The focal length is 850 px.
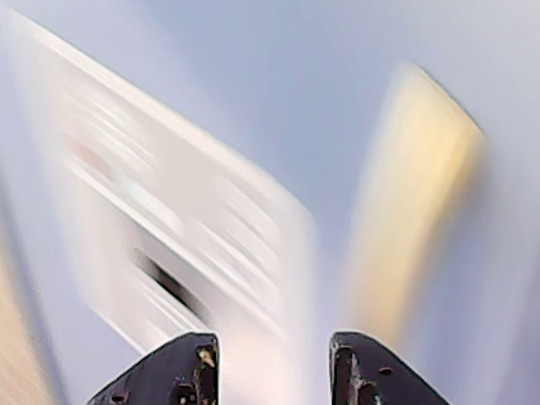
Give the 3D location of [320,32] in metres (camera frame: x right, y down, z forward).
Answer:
(0.010, -0.033, 0.163)

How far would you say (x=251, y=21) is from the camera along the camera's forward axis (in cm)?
17.6

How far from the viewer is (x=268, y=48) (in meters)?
0.176

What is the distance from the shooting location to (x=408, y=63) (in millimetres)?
150

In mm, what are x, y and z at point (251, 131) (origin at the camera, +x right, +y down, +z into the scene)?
(-4, -16, 195)

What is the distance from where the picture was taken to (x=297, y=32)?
0.167 metres

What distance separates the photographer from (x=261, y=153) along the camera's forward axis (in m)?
0.196

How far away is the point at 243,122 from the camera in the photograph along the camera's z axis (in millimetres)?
196

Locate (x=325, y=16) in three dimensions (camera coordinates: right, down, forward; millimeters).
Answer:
(11, -35, 159)

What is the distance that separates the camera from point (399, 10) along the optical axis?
145 mm

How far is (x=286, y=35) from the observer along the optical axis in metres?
0.170

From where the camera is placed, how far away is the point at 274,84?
181 mm
